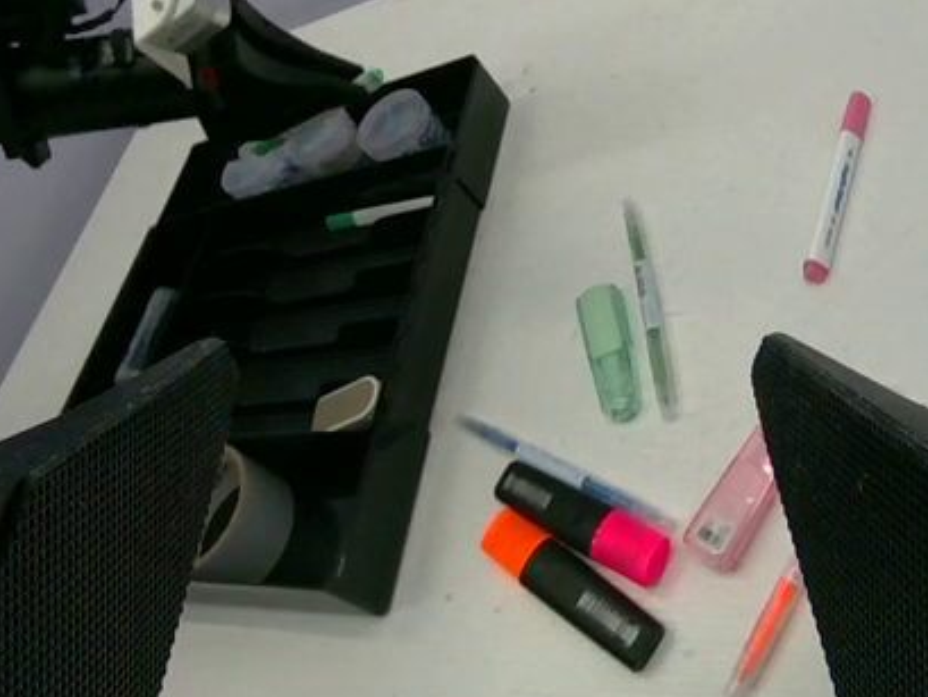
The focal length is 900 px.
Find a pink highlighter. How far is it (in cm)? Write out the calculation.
Pixel: (727, 521)
Edge pixels: (716, 484), (763, 515)
Apparent span = sqrt((763 - 716)^2 + (515 - 484)^2) = 56 px
Real span: about 2.5 cm
Depth = focal length * real span / apparent span = 900 * 2.5 / 56 = 40.2 cm
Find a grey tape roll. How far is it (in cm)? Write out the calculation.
Pixel: (248, 518)
Edge pixels: (234, 582), (262, 469)
Apparent span = sqrt((262 - 234)^2 + (582 - 469)^2) = 116 px
Real span: about 6.6 cm
Depth = focal length * real span / apparent span = 900 * 6.6 / 116 = 51.2 cm
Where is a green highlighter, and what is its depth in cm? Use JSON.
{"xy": [602, 305], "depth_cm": 51.6}
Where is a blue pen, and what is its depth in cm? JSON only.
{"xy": [507, 441], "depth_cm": 50.3}
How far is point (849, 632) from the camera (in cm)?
11.1
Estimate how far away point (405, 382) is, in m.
0.522
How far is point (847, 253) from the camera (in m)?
0.464
